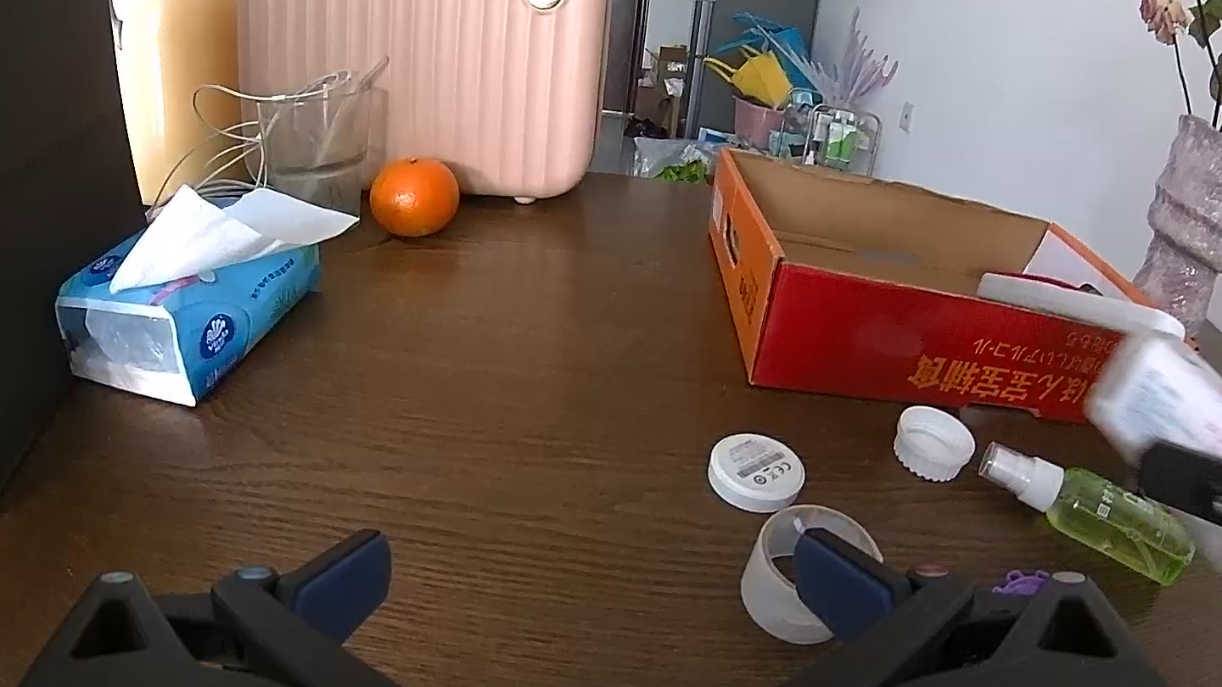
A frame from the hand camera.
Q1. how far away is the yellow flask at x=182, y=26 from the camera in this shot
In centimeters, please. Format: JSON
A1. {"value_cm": 39.8}

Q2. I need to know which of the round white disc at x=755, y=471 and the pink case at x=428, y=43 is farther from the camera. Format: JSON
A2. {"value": "pink case"}

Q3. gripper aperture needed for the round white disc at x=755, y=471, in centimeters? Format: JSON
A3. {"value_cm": 4.1}

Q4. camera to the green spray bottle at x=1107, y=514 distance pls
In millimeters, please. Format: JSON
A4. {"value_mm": 218}

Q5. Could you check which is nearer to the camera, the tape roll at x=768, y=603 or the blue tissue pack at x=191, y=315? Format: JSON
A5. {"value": "tape roll"}

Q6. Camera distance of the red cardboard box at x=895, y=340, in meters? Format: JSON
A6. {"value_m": 0.294}

